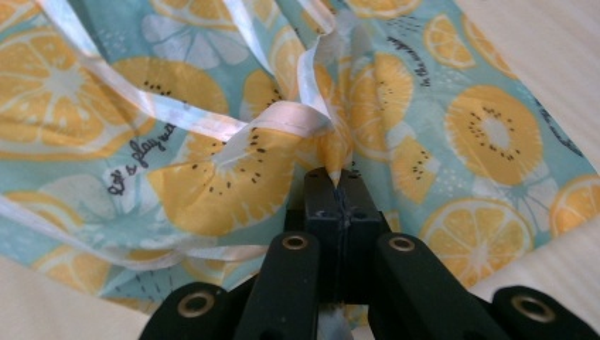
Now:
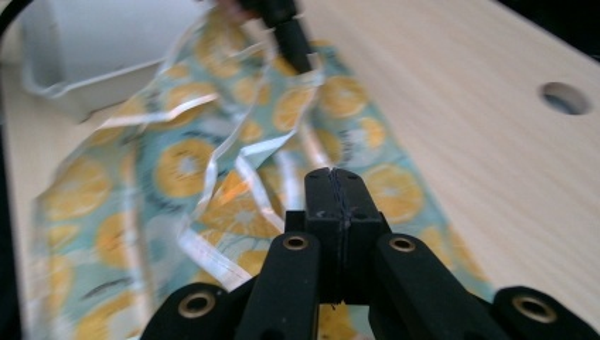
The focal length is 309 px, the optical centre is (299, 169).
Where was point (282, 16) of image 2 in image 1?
moved
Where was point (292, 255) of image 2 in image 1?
on the gripper
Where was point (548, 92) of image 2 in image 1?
out of view
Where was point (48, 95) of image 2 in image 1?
out of view
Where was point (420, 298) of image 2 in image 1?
on the gripper
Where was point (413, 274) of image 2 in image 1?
on the gripper
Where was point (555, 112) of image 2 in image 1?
out of view
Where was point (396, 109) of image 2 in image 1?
out of view
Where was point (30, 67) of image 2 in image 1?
out of view
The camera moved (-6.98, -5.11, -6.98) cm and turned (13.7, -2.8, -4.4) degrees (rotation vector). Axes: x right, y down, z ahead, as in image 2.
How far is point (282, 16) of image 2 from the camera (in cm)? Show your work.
Same point in image 1: it moved, so can't triangulate
Estimated depth ≈ 23.1 cm
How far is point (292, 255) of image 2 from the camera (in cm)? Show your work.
Same point in image 1: it moves with the camera, so can't triangulate
Estimated depth ≈ 6.6 cm
